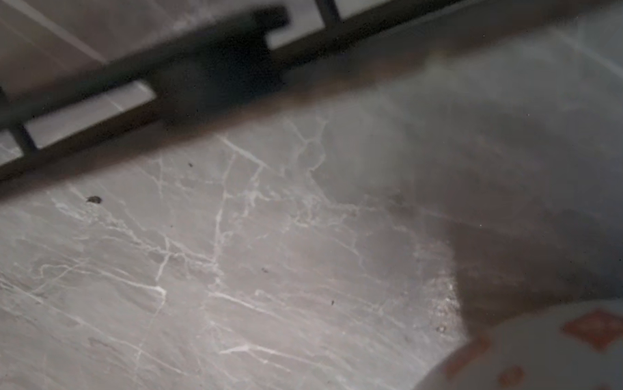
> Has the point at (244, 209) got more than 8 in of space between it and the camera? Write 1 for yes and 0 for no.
0
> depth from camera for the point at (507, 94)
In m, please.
0.091
